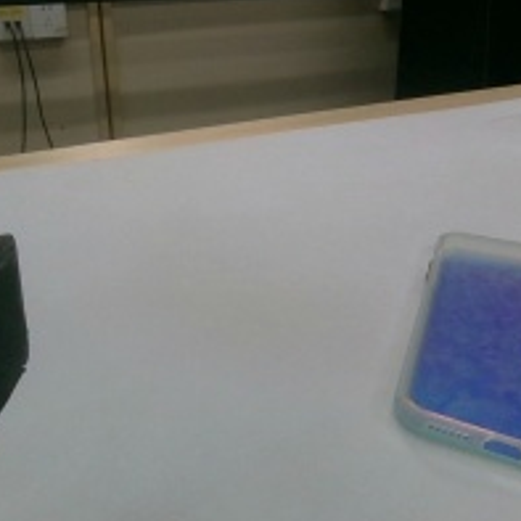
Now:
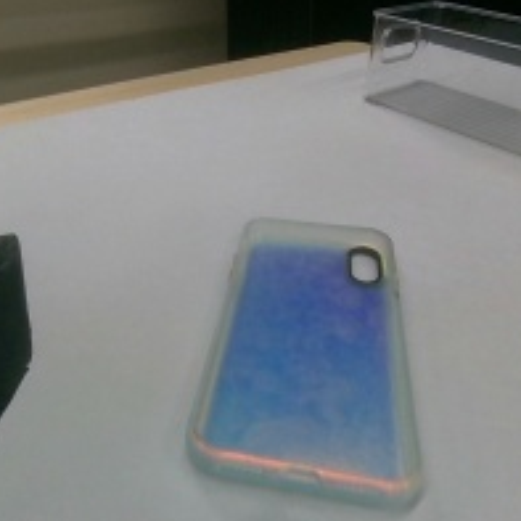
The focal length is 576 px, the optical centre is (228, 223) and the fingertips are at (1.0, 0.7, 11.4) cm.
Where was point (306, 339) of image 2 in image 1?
[503, 339]
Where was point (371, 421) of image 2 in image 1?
out of view
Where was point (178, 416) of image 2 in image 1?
[384, 386]
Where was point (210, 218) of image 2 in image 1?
[394, 232]
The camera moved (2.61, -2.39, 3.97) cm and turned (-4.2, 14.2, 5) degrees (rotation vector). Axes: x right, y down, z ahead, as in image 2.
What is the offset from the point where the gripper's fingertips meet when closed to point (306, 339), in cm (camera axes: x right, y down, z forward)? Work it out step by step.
In image 1: (503, 339)
Lens distortion: small
With the camera's turn undone = (503, 339) rotated by (4.2, -14.2, -5) degrees = (348, 272)
Parallax in y = 272 - 339 = -67 px
Pixels from centre = 272 - 223 = 49 px
Depth = (focal length · move down - pixels from centre · move ahead) / parallax = (576 · (-2.39) - 49 · 3.97) / (-67) = (-1376.64 - 194.53) / (-67) = -1571.17 / (-67) = 23.5 cm
Right of the camera = (x - centre x) · depth / focal length = (306 - 228) · 23.5 / 576 = 3.2 cm
Down from the camera = (y - centre y) · depth / focal length = (339 - 223) · 23.5 / 576 = 4.7 cm
Offset = (right, down, depth) - fingertips = (3.2, 4.7, 23.5) - (1.0, 0.7, 11.4) = (2.2, 4.0, 12.1) cm
Between the fingers? no
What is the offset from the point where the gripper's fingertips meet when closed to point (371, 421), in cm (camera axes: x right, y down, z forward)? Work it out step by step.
In image 1: out of view, so can't triangulate
Depth by eye ≈ 20.2 cm
Right of the camera = (x - centre x) · depth / focal length = (371 - 228) · 20.2 / 576 = 5.0 cm
Down from the camera = (y - centre y) · depth / focal length = (421 - 223) · 20.2 / 576 = 6.9 cm
Offset = (right, down, depth) - fingertips = (5.0, 6.9, 20.2) - (1.0, 0.7, 11.4) = (4.0, 6.2, 8.8) cm
Between the fingers? no
